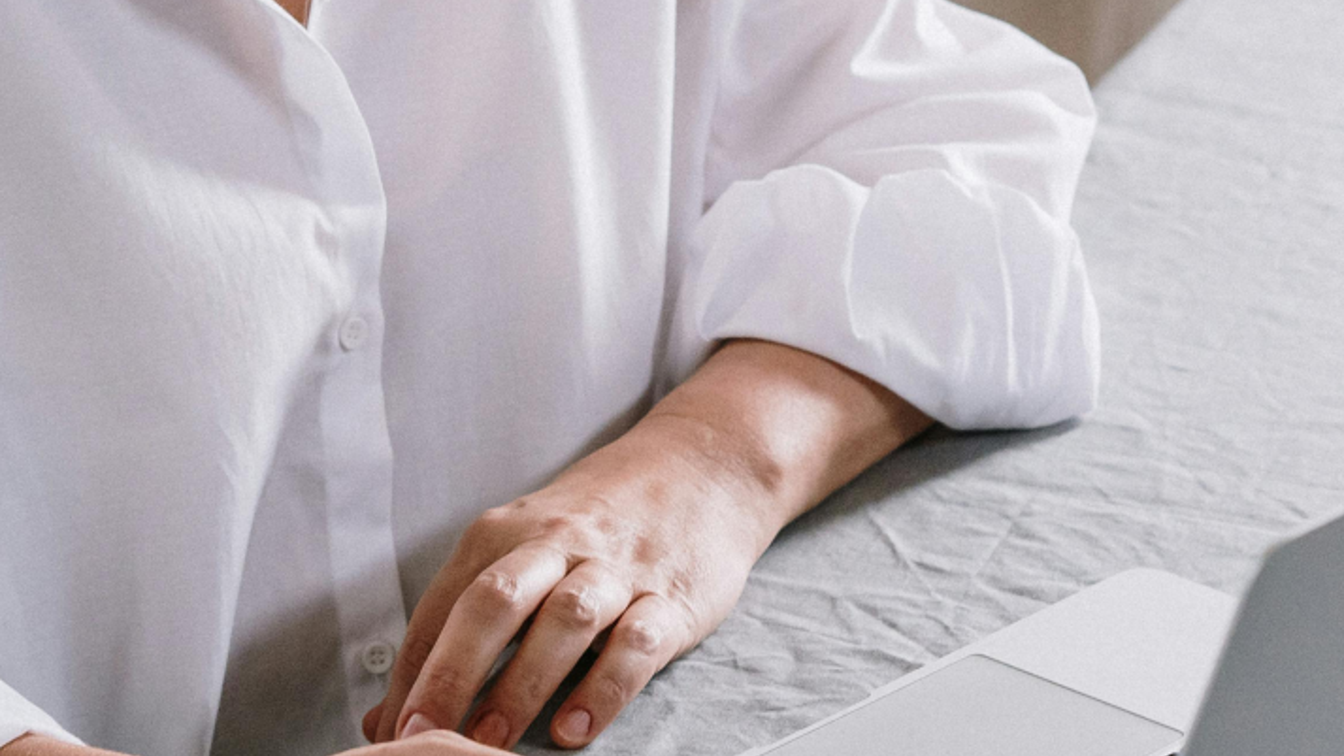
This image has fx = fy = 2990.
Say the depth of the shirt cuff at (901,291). 1.123 m
